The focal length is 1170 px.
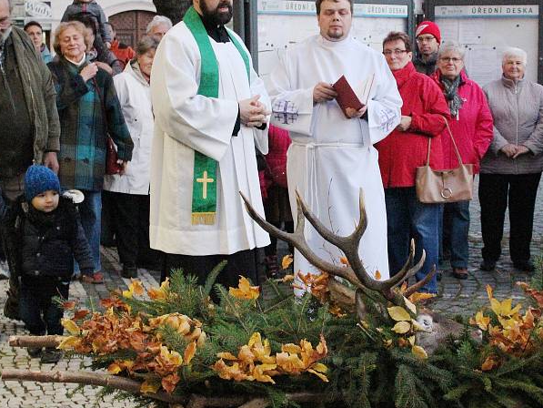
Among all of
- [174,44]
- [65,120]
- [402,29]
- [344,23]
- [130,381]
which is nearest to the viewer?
[130,381]

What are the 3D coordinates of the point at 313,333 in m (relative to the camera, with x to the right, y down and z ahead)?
(0.16, 0.48, 4.35)

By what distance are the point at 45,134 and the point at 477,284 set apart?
11.9ft

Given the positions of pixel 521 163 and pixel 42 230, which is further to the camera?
pixel 521 163

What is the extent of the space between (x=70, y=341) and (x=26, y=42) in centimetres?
342

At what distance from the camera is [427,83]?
824 centimetres

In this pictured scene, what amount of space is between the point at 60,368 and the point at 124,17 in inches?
1034

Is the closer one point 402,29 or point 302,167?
point 302,167

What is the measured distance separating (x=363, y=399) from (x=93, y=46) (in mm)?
7818

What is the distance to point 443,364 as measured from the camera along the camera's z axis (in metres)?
4.24

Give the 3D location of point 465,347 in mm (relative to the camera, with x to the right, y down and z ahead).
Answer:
(699, 517, 4200)

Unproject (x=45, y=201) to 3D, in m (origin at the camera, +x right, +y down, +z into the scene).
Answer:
(-1.30, -0.01, 6.74)

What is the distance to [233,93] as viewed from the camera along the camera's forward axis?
6066mm

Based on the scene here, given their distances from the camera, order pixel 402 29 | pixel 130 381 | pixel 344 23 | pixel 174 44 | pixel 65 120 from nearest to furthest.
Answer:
pixel 130 381 < pixel 174 44 < pixel 344 23 < pixel 65 120 < pixel 402 29

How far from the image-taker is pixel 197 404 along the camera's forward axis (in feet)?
13.1

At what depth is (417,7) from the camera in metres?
12.7

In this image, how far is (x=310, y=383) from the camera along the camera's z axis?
4.16 m

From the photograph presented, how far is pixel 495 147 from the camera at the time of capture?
9235 mm

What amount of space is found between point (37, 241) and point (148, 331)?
2.72 metres

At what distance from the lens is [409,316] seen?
423cm

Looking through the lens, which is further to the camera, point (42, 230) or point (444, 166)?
point (444, 166)

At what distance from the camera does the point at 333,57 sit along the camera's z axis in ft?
23.9

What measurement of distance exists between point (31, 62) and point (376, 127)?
7.00 ft
